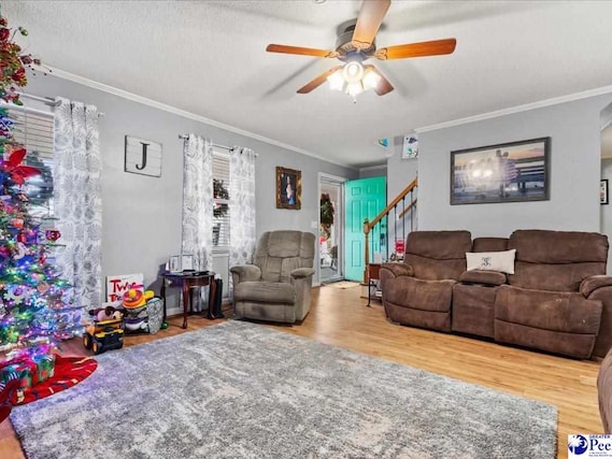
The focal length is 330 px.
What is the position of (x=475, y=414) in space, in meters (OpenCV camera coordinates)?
(0.93, 1.02, 1.83)

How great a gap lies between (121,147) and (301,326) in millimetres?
2728

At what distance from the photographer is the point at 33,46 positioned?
8.33 feet

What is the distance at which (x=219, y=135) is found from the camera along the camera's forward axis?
14.6 ft

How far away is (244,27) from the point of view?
7.57ft

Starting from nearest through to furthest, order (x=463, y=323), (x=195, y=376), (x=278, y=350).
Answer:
(x=195, y=376), (x=278, y=350), (x=463, y=323)

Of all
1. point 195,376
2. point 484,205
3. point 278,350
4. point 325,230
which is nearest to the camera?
point 195,376

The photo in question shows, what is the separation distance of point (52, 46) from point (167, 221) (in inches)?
75.9

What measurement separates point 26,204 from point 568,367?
4.15 m

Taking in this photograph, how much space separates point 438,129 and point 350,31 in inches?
106

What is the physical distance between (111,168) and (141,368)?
211cm

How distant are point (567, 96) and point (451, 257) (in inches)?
80.8

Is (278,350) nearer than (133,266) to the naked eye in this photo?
Yes

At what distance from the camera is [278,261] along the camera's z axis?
4291 mm

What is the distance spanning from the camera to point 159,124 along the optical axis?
378 cm

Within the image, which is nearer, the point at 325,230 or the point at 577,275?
the point at 577,275

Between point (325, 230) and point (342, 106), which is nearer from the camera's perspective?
point (342, 106)

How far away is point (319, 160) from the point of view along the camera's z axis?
6.29m

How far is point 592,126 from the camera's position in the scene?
3475mm

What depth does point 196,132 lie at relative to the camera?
4159 millimetres

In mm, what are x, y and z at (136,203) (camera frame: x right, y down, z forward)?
(-1887, -286, 3567)

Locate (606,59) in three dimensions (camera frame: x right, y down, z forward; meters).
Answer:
(2.48, -1.41, 2.79)

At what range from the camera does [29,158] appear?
2843 millimetres
